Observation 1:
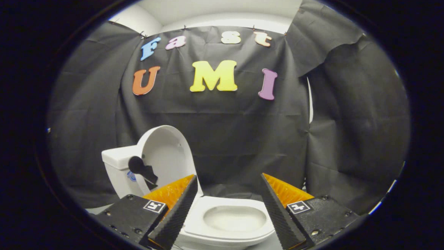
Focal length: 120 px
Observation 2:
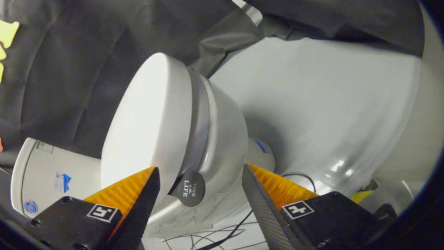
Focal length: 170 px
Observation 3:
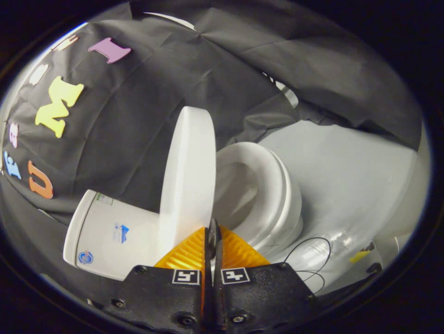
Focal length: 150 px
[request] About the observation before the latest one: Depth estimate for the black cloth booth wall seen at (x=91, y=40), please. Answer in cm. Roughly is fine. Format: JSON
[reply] {"estimate_cm": 56}
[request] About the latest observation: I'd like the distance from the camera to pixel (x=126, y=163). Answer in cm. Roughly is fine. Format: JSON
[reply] {"estimate_cm": 84}
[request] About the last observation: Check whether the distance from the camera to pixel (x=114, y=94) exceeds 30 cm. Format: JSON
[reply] {"estimate": true}
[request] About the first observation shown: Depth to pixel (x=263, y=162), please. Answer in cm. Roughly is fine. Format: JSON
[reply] {"estimate_cm": 100}
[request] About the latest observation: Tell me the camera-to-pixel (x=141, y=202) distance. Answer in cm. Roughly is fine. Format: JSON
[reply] {"estimate_cm": 104}
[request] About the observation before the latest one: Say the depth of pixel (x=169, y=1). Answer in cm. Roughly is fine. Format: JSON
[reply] {"estimate_cm": 63}
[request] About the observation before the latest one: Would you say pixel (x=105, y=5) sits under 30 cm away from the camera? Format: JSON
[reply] {"estimate": false}
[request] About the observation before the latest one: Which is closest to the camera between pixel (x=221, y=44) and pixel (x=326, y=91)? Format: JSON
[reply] {"estimate": "pixel (x=326, y=91)"}
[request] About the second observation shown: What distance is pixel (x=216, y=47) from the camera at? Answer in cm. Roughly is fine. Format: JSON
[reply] {"estimate_cm": 92}
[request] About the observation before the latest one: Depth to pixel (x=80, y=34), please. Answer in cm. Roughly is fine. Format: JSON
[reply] {"estimate_cm": 49}
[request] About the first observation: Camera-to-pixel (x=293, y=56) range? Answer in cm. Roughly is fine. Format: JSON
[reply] {"estimate_cm": 80}
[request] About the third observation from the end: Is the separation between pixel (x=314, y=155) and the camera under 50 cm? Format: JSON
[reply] {"estimate": false}
